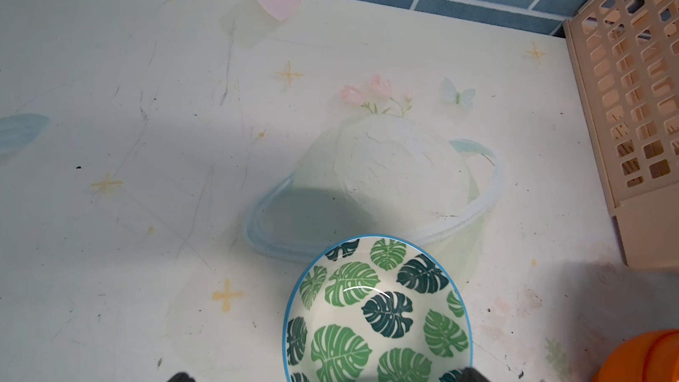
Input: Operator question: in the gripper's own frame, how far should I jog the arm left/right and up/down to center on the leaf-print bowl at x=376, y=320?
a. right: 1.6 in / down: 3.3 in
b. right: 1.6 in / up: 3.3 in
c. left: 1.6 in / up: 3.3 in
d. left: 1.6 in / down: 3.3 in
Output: a
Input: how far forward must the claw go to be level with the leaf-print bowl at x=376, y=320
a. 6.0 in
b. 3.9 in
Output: b
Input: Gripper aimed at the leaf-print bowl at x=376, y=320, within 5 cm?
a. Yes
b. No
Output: b
